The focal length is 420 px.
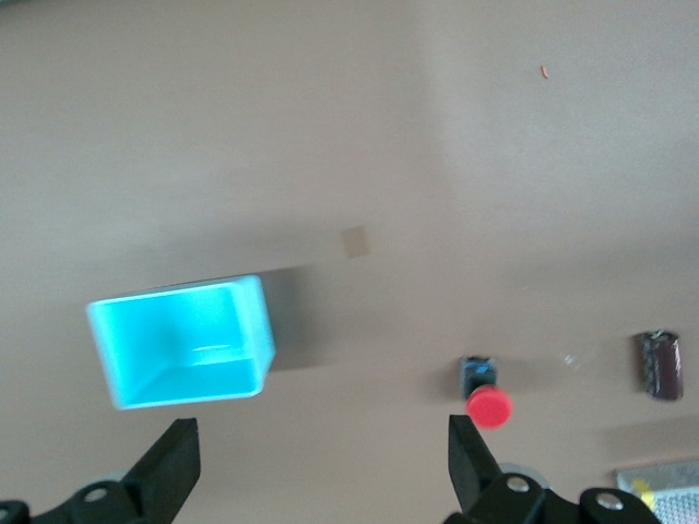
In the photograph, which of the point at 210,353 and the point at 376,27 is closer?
the point at 376,27

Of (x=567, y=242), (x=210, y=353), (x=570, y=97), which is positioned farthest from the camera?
(x=210, y=353)

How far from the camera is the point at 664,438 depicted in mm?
431

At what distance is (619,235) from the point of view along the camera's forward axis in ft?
1.30

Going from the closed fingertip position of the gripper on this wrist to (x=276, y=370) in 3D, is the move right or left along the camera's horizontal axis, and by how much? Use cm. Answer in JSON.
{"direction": "left", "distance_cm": 7.2}

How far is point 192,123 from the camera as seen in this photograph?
41.8 cm

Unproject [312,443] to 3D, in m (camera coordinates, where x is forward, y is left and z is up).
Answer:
(0.473, 0.045, -0.199)

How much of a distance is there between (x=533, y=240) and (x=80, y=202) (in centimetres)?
46.7

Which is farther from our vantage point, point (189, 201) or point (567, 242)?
point (189, 201)

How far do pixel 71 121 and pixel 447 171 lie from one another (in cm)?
38.4

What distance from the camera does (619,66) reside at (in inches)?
14.58

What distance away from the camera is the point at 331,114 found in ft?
1.32

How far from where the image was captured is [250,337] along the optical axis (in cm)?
39.3

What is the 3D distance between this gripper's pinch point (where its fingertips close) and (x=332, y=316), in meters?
0.28

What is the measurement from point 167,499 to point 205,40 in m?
0.41

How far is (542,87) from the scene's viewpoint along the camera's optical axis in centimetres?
38.0

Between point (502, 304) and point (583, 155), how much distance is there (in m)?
0.16

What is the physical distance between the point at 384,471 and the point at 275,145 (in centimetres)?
36.9

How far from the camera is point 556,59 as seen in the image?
1.229 feet

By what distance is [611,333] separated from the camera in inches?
16.38

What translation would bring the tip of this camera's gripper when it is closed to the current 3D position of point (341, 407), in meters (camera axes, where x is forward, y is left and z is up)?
(0.297, 0.002, -0.092)

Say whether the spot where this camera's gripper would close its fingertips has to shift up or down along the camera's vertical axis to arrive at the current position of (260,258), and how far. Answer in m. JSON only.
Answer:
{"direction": "up", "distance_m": 0.071}

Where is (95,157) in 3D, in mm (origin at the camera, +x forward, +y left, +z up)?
(435, 266, 113)

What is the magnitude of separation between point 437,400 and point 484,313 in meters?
0.11

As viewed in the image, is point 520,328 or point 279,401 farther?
point 279,401

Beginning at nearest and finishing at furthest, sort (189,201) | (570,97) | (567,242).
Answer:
(570,97) → (567,242) → (189,201)

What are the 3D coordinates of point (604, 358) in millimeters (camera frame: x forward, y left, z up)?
(421, -253, -92)
